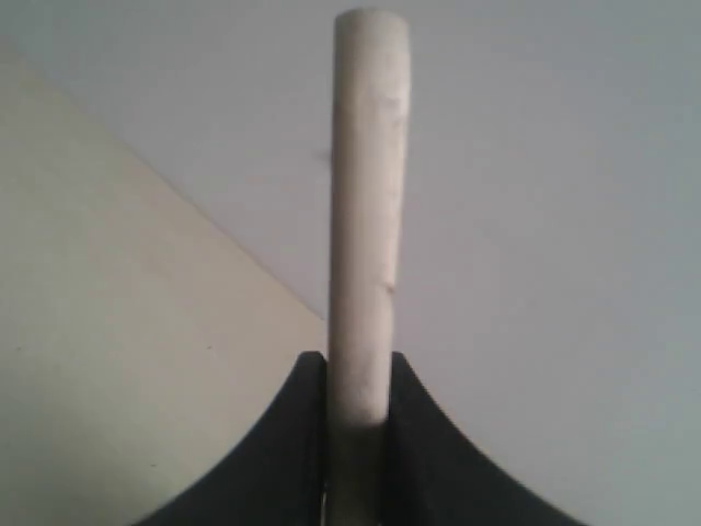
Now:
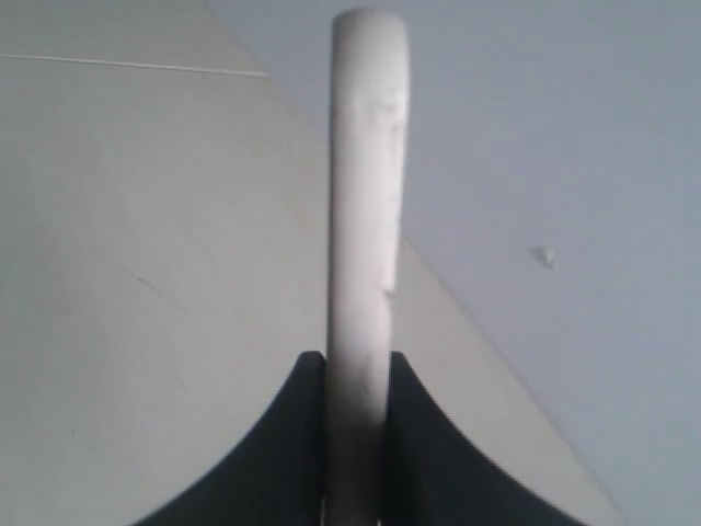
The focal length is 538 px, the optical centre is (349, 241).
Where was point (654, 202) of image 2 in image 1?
[452, 23]
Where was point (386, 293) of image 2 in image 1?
moved
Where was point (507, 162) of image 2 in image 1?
[268, 20]
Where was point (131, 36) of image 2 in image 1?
out of view
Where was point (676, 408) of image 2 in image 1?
[517, 294]
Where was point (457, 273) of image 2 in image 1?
[228, 194]
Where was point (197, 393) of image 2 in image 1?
out of view
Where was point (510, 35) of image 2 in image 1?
out of view
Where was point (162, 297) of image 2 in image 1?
out of view
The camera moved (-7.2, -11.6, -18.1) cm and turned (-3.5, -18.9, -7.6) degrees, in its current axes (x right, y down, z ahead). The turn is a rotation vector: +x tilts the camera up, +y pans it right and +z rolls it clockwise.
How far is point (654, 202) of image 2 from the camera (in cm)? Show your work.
In image 1: (452, 23)
Lens distortion: small
Corrected for the turn = (452, 23) rotated by (3.5, 18.9, 7.6) degrees = (700, -20)
Disparity in y = -20 - 202 = -222 px
Pixels from centre = -20 - 241 = -261 px
Depth = (focal length * move down - pixels from centre * move ahead) / disparity = (538 * (-11.6) - (-261) * (-18.1)) / (-222) = (-6240.8 - 4724.1) / (-222) = -10964.9 / (-222) = 49.4 cm
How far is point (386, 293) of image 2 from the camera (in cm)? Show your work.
In image 1: it moved, so can't triangulate
Estimated depth ~ 8.4 cm
